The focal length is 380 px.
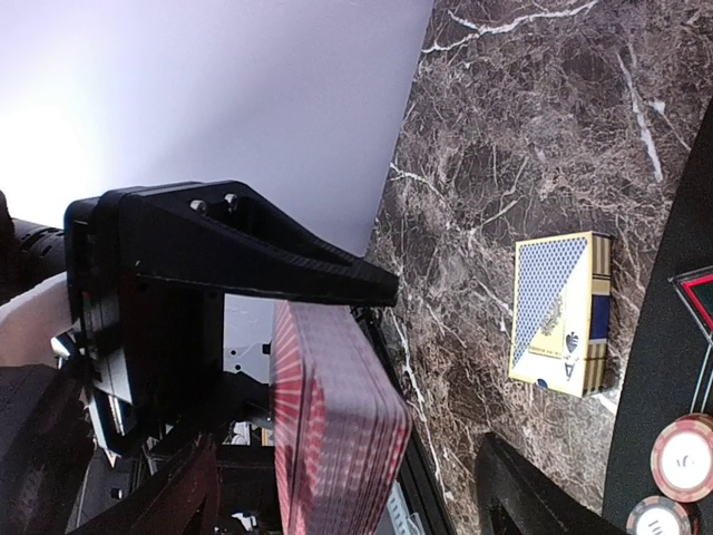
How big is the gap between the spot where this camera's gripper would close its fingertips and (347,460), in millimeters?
33

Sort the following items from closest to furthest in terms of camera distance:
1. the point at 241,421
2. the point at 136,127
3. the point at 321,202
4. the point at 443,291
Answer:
the point at 241,421
the point at 443,291
the point at 136,127
the point at 321,202

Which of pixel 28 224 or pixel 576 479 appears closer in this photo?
pixel 28 224

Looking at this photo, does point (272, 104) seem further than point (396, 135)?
No

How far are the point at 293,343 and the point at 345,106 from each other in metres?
0.469

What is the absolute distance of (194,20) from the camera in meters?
0.388

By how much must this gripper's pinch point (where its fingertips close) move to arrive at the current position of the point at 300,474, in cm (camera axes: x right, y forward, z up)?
(-1.1, -1.6, 0.5)

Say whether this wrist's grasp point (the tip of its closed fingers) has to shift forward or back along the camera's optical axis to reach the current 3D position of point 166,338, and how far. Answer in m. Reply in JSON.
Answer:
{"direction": "forward", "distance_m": 0.028}

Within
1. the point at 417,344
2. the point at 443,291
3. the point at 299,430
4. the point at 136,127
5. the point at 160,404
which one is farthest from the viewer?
the point at 136,127

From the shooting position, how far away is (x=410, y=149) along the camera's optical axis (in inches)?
17.66

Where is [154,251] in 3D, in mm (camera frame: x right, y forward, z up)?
(-50, 92, 4)

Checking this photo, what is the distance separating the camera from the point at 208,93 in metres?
0.446

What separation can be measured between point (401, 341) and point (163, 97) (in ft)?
1.444

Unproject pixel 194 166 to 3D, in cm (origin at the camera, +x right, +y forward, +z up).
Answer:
(-21.5, 49.9, 14.3)

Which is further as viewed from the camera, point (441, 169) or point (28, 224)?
point (441, 169)

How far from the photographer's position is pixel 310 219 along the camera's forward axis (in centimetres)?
57.9

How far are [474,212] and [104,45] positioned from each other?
1.627 ft

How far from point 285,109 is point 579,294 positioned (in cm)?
42.9

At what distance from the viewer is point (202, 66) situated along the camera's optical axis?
42.4cm

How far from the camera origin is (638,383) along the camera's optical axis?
0.150 meters

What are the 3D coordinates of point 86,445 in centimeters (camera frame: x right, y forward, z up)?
(-7.1, 8.0, -4.8)

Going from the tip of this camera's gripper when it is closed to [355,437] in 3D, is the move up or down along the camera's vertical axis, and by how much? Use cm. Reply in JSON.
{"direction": "up", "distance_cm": 2.2}

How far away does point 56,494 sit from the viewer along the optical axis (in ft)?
0.204

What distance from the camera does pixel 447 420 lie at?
0.327 meters

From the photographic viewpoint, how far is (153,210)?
90 millimetres

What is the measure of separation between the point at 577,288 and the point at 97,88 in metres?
0.571

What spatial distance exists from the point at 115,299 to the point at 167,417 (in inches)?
2.51
